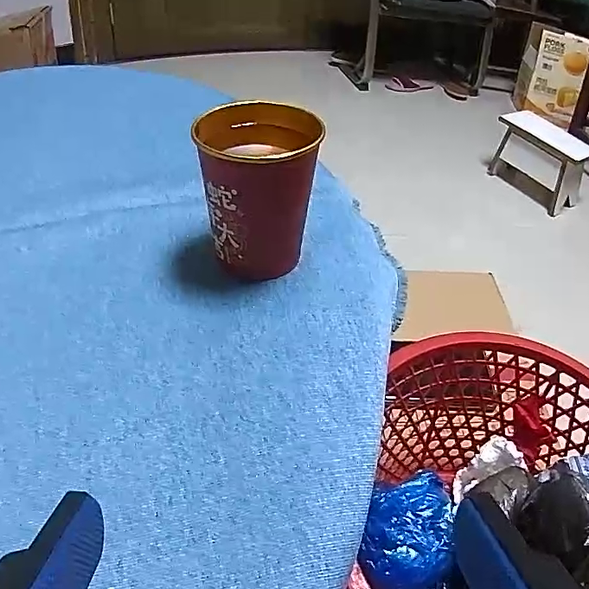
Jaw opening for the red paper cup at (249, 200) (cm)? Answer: 5.3cm
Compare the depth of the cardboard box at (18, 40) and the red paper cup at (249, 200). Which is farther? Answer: The cardboard box
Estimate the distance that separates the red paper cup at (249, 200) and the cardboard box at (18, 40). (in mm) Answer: 1957mm
